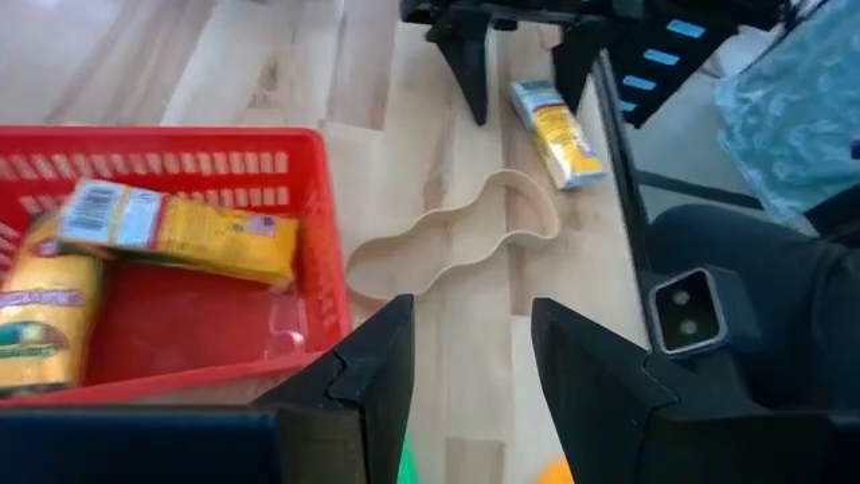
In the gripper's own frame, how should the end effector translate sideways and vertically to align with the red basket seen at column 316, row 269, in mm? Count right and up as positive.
[-65, -25]
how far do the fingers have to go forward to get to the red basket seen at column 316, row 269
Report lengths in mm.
92
